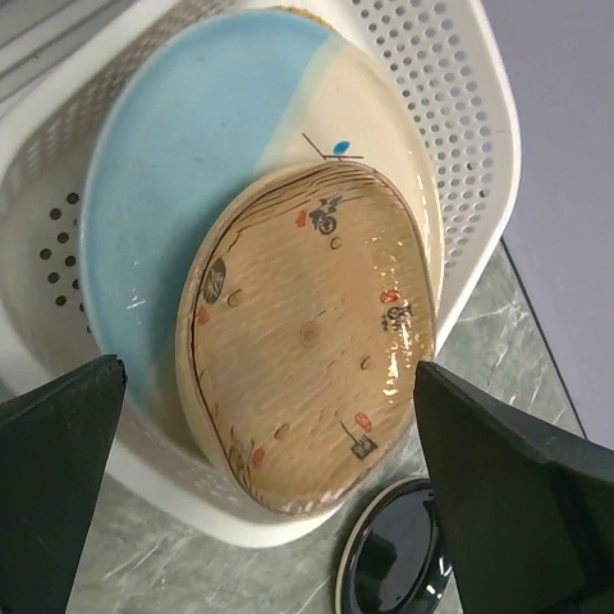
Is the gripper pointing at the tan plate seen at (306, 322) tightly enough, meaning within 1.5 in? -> No
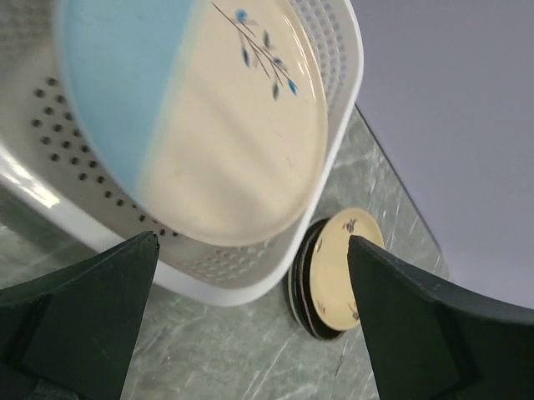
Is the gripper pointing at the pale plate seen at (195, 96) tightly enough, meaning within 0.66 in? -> No
